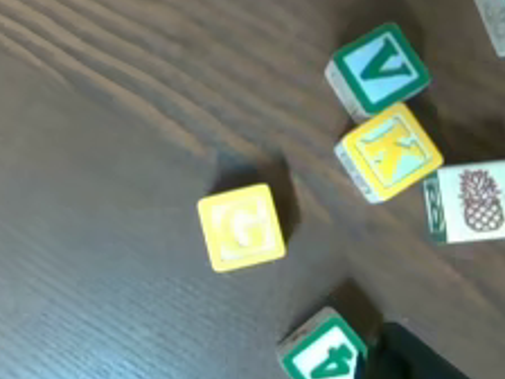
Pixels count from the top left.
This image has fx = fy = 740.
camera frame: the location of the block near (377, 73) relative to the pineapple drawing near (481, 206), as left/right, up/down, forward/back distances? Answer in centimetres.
Left by 3.7 centimeters; up by 5.3 centimeters; forward by 1.4 centimeters.
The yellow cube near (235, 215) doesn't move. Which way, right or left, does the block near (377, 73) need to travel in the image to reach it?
Left.
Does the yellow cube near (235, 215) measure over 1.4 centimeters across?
Yes.
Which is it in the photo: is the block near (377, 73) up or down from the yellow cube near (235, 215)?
Up.
